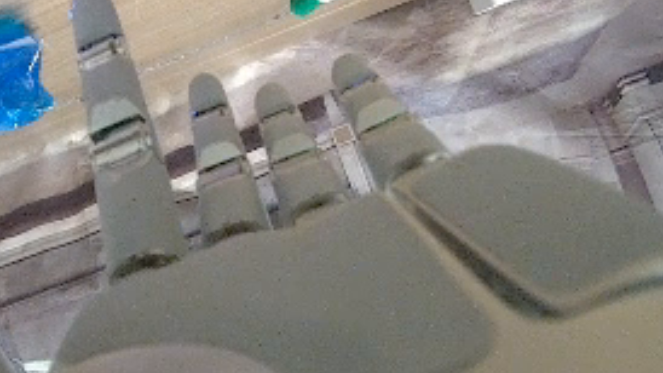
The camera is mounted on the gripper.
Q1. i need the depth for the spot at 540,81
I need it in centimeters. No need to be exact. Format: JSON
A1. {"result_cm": 74}

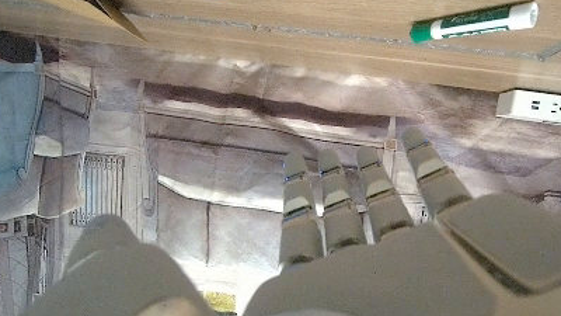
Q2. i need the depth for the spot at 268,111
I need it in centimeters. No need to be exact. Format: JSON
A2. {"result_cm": 72}

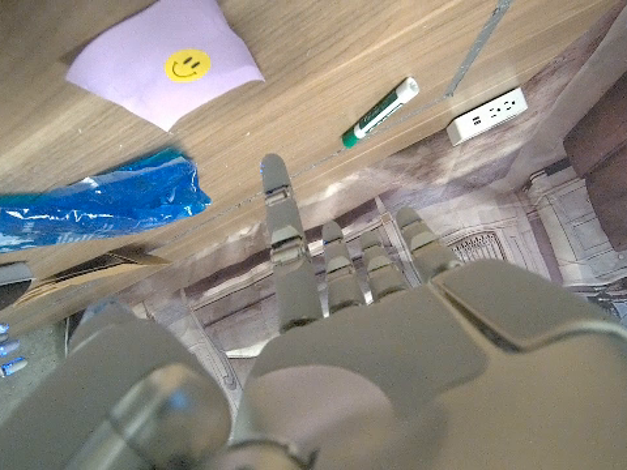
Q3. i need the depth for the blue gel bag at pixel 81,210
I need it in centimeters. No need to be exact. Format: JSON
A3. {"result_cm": 23}

